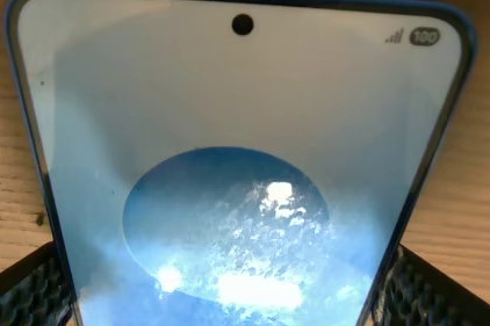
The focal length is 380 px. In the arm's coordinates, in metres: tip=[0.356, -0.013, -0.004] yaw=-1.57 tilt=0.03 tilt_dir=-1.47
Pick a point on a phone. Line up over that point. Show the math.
Phone: pixel (238, 108)
Where the gripper would land: (223, 266)
Error right in the picture: about 0.002 m
Error up in the picture: about 0.047 m
Picture right, in the arm's axes = (cos(yaw), sin(yaw)) = (cos(-1.57), sin(-1.57)) = (0.001, -1.000)
Picture up, in the arm's axes = (-sin(yaw), cos(yaw)) = (1.000, 0.001)
Move = error right * picture right + error up * picture up = 0.002 * (0.001, -1.000) + 0.047 * (1.000, 0.001) = (0.047, -0.002) m
New position = tip + move = (0.356, -0.013) + (0.047, -0.002) = (0.403, -0.015) m
Length of the move = sqrt(0.047^2 + (-0.002)^2) = 0.047 m
Lined up before the move (within 0.02 m)? 0.047 >= 0.02, so no
